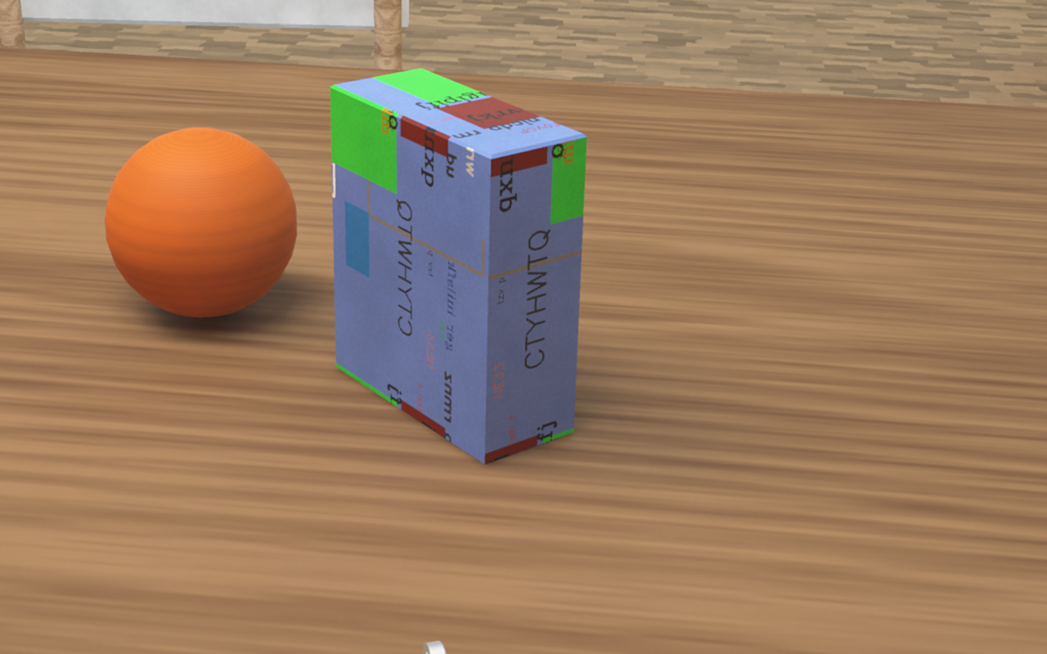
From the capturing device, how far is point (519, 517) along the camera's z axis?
0.413 m

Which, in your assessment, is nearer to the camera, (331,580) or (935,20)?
(331,580)

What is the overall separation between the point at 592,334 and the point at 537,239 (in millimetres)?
96

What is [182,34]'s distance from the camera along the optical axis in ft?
11.839

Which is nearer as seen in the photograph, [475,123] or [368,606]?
[368,606]

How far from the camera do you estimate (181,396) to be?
46.7 centimetres

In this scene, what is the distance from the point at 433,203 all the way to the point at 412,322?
1.47 inches

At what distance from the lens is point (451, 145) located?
1.352ft

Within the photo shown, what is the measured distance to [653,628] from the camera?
14.66 inches

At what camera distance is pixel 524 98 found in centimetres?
72.9

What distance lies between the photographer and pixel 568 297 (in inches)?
17.06

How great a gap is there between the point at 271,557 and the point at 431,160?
105 mm

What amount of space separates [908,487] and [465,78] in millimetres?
377

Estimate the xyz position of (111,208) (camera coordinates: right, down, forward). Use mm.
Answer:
(-120, -34, 492)

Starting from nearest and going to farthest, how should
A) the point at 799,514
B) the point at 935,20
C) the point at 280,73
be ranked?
the point at 799,514 < the point at 280,73 < the point at 935,20

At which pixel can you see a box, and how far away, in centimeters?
(458, 258), 42.2 centimeters

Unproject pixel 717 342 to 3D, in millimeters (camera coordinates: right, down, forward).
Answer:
(58, 5, 508)

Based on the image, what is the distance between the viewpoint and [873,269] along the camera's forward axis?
0.564 metres
